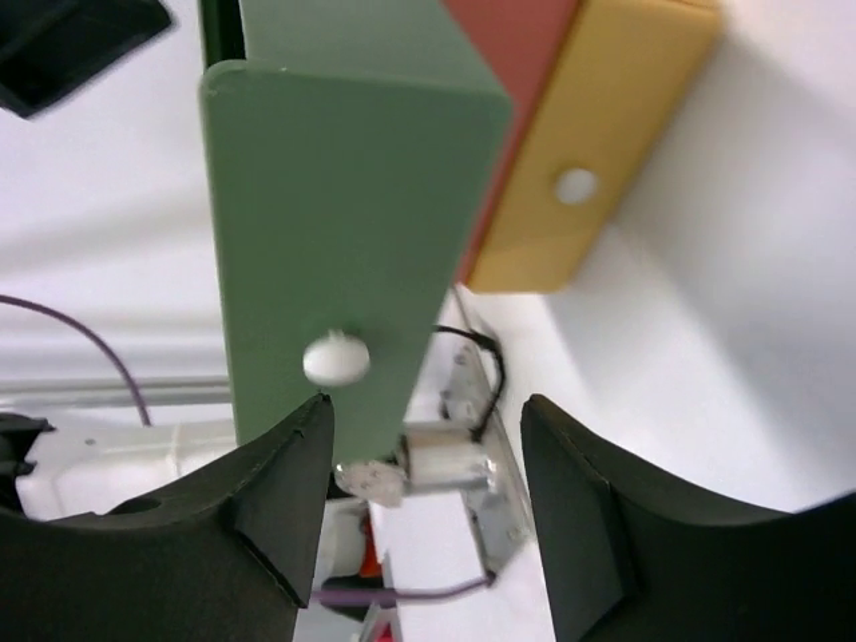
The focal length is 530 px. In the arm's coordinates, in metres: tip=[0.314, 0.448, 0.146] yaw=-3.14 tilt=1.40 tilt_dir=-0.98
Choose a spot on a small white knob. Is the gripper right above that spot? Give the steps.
Small white knob: at (578, 183)
Going straight down, the gripper lands at: (819, 394)
Gap right in the picture ≈ -0.091 m
Gap up in the picture ≈ 0.110 m
Picture right, in the arm's axes = (cos(yaw), sin(yaw)) = (cos(-3.14), sin(-3.14)) = (-1.000, -0.002)
Picture up, in the arm's axes = (-sin(yaw), cos(yaw)) = (0.002, -1.000)
Move = gap right × picture right + gap up × picture up = -0.091 × (-1.000, -0.002) + 0.110 × (0.002, -1.000) = (0.091, -0.110) m
Target = tip + move = (0.314, 0.448) + (0.091, -0.110) = (0.405, 0.338) m
Distance to move = √(0.091² + (-0.110)²) = 0.143 m
Lined up (within 0.02 m)? 0.143 ≥ 0.02, so no
